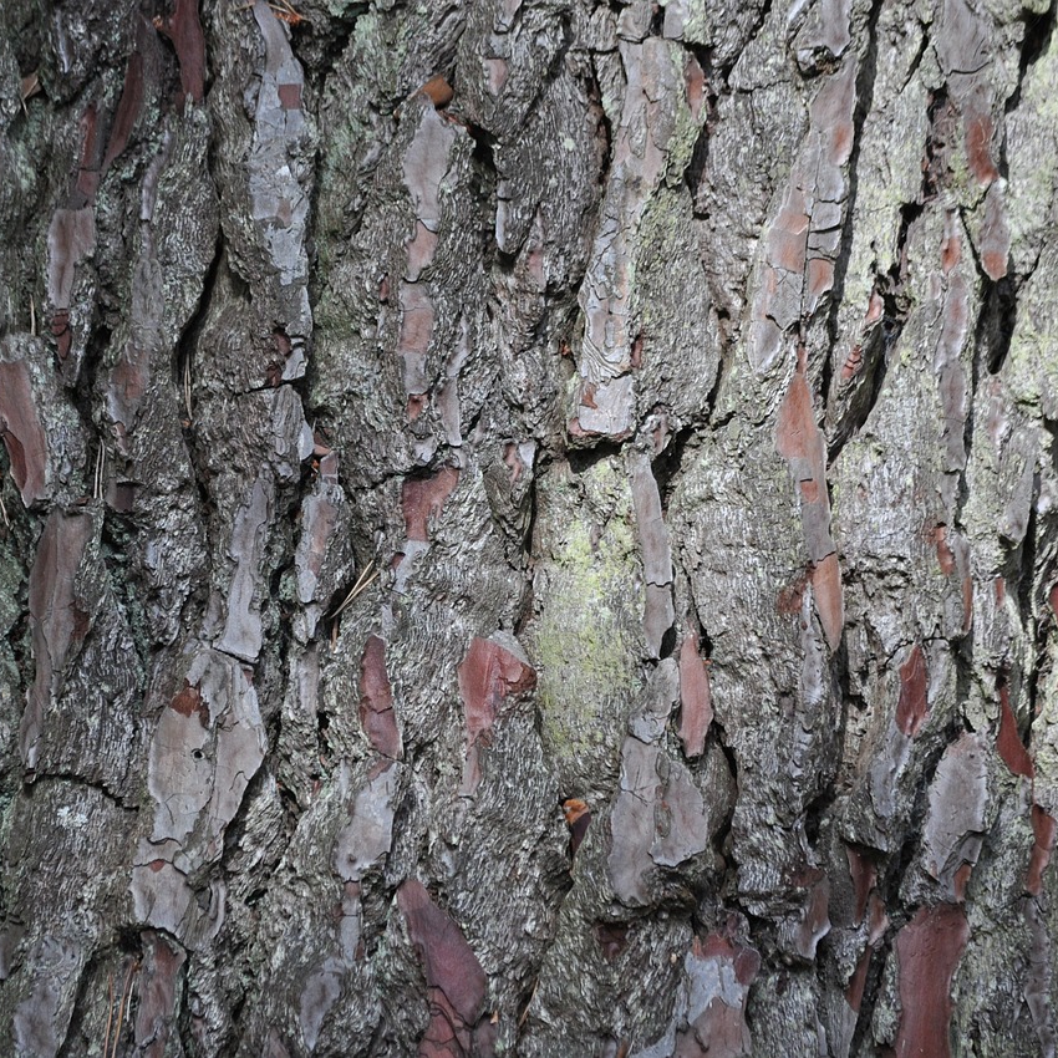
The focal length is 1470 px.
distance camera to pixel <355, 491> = 19.4 inches
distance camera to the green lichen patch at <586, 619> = 19.4 inches
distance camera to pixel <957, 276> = 19.7 inches
